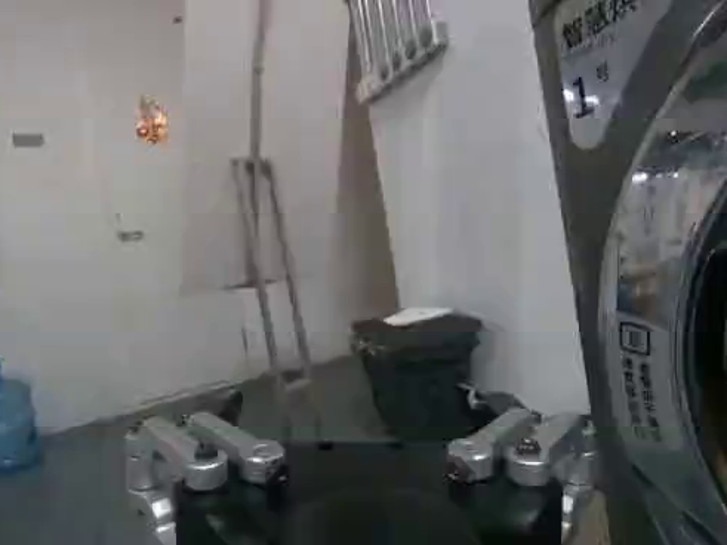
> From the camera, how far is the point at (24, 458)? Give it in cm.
223
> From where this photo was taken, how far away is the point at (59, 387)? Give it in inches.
104
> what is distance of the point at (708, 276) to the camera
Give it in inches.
13
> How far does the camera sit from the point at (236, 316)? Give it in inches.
122
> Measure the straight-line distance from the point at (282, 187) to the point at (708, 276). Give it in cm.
128
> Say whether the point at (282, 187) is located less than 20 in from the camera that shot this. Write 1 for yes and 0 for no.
0
